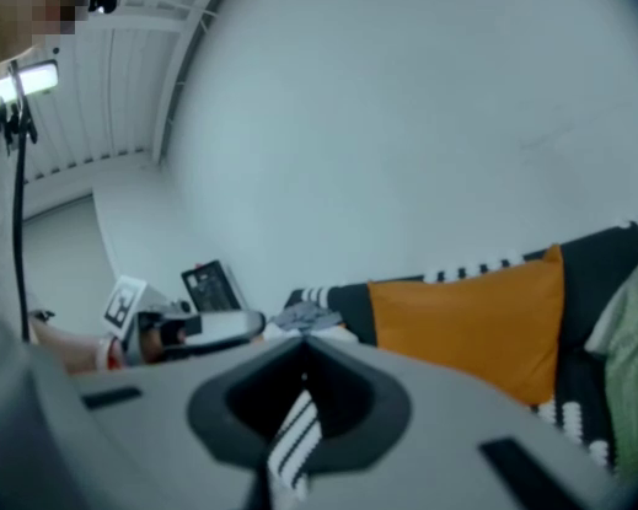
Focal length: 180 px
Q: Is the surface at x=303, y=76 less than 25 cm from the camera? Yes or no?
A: no
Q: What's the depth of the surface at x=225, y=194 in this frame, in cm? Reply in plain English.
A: The surface at x=225, y=194 sits 118.5 cm from the camera.
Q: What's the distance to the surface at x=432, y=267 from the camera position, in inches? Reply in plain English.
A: The depth of the surface at x=432, y=267 is 22.6 in.
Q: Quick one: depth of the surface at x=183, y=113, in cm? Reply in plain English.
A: Along the camera's viewing axis, the surface at x=183, y=113 is 120.6 cm out.
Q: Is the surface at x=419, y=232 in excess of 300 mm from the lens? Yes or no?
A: yes
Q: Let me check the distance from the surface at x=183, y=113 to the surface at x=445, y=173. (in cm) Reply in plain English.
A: The Euclidean distance from the surface at x=183, y=113 to the surface at x=445, y=173 measures 210.9 cm.
